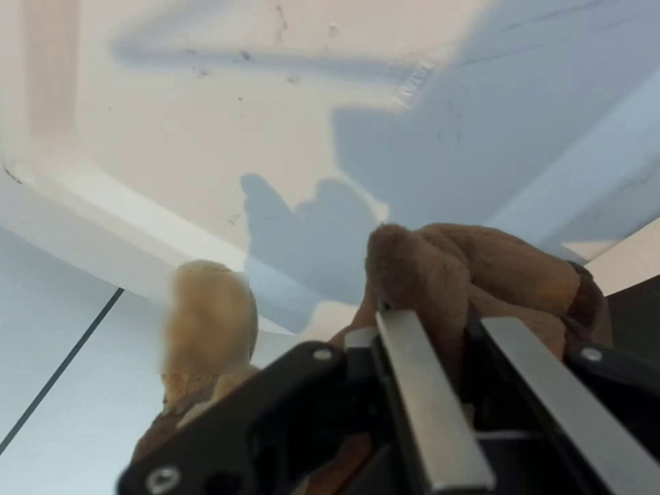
<question>What is the depth value of the brown plush toy near (x=431, y=267), in m?</question>
<answer>~0.137 meters.</answer>
<question>What is the depth value of the point at (x=301, y=99), in m?</question>
<answer>~0.199 meters.</answer>
<question>What is the depth value of the point at (x=375, y=338), in m?</question>
<answer>~0.132 meters.</answer>
